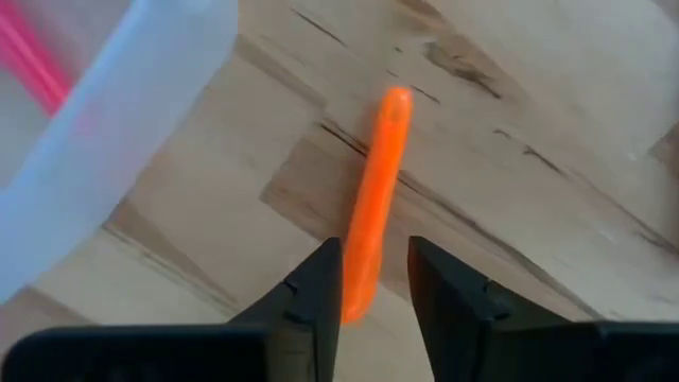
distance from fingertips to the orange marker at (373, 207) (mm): 17
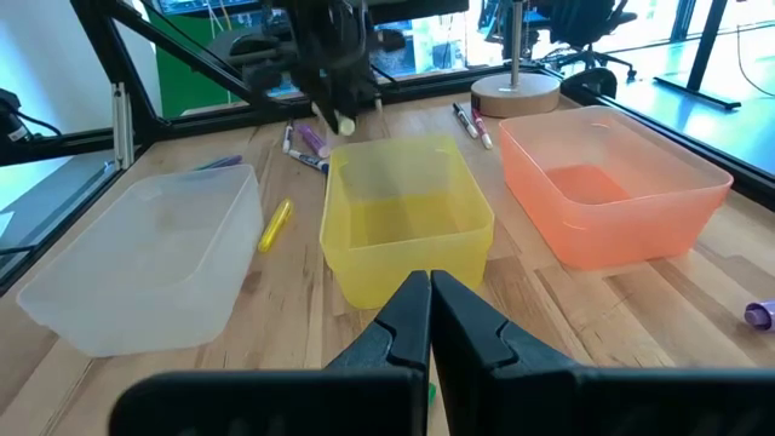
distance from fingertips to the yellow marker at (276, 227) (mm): 331
